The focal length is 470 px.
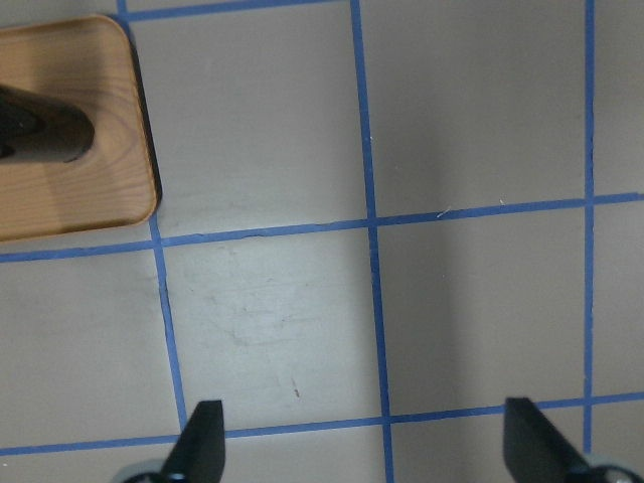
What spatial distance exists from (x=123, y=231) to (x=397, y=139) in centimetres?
32.0

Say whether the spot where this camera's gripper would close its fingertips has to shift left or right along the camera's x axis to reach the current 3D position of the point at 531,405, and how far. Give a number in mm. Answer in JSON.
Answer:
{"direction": "right", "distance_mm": 50}

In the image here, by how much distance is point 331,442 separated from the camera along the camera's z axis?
0.561m

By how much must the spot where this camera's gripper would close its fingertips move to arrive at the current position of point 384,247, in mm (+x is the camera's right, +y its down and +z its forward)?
(54, -51, 361)

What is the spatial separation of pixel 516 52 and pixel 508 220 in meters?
0.178

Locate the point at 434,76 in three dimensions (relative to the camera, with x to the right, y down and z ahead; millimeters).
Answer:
(114, -173, 492)

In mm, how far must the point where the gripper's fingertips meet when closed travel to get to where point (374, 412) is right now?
423

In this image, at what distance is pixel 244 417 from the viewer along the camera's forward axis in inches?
21.85

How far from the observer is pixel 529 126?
0.501 m

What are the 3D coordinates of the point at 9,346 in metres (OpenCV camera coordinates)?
(-0.369, 0.124, 0.539)

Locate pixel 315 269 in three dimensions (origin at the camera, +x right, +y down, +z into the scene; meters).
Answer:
(-0.012, 0.032, 0.526)

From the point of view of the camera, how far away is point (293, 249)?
1.712 feet

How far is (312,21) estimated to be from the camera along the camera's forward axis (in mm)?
483

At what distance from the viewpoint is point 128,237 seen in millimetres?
519

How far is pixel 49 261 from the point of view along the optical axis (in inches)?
20.58

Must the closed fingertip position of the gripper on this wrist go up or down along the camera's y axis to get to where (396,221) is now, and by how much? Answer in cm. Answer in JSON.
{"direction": "up", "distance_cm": 7.9}

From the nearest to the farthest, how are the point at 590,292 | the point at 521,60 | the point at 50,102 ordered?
1. the point at 50,102
2. the point at 521,60
3. the point at 590,292

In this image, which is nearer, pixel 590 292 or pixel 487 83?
pixel 487 83

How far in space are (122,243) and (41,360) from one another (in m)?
0.174

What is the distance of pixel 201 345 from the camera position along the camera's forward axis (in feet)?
1.771

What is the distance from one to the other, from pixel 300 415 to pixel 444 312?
20.9 centimetres

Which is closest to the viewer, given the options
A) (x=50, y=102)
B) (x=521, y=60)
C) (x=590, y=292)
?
(x=50, y=102)

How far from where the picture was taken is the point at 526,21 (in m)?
0.483

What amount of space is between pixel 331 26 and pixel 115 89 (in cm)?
23.7

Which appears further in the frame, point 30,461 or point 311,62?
point 30,461

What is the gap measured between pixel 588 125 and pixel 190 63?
430 mm
